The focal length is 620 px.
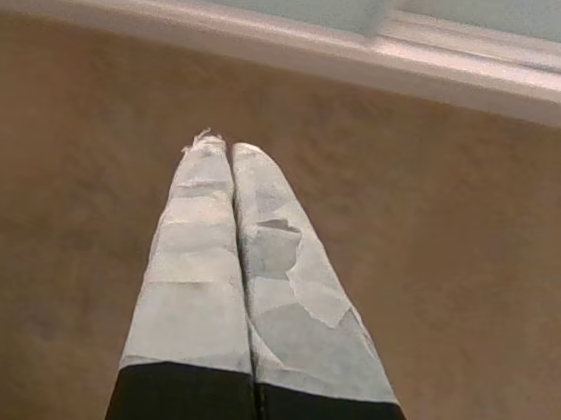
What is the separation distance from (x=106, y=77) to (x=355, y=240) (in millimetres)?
391

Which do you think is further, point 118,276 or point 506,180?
point 506,180

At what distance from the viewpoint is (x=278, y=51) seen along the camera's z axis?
0.804m

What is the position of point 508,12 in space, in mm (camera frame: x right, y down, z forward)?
(234, -207, 683)

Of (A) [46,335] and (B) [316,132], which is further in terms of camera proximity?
(B) [316,132]

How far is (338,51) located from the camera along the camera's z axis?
2.580 feet

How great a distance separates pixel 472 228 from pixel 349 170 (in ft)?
0.556

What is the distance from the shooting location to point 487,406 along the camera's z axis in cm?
78.1

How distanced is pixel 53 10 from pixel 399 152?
0.500m

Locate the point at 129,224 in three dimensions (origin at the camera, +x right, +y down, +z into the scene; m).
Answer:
(-0.193, 0.019, 0.762)

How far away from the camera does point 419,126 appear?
0.852 m

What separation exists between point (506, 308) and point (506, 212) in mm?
122

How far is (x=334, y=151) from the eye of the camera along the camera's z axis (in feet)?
2.710

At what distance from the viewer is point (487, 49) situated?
2.503 feet

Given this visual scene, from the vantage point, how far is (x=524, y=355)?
2.629 ft

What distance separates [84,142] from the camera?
77.8cm

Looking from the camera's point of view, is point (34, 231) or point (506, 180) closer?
point (34, 231)

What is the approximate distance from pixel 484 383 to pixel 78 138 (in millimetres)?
585

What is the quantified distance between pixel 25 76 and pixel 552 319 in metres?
0.742

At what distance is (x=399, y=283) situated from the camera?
31.43 inches

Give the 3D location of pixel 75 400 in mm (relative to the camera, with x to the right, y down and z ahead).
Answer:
(-244, 228, 703)
